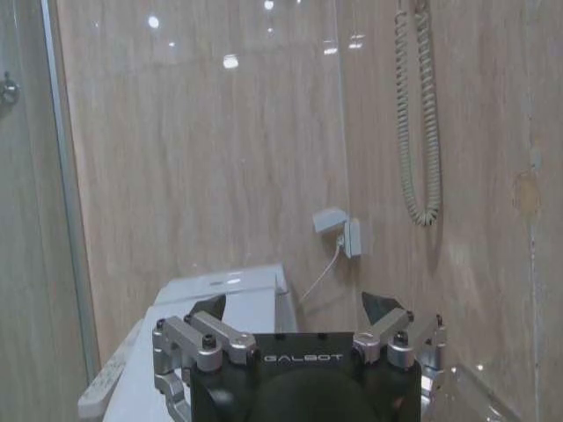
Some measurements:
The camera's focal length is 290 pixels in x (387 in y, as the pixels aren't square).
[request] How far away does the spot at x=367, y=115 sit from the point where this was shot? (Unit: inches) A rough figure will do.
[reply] Close to 31 inches.
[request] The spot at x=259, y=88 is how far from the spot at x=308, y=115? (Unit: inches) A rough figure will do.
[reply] Estimated: 8 inches.
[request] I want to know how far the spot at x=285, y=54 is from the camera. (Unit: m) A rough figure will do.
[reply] Approximately 1.10 metres.
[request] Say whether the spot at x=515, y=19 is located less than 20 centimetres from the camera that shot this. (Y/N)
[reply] N
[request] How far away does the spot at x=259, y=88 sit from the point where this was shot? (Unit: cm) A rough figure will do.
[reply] Roughly 111 centimetres from the viewpoint.
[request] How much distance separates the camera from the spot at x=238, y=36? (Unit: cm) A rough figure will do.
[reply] Approximately 109 centimetres.
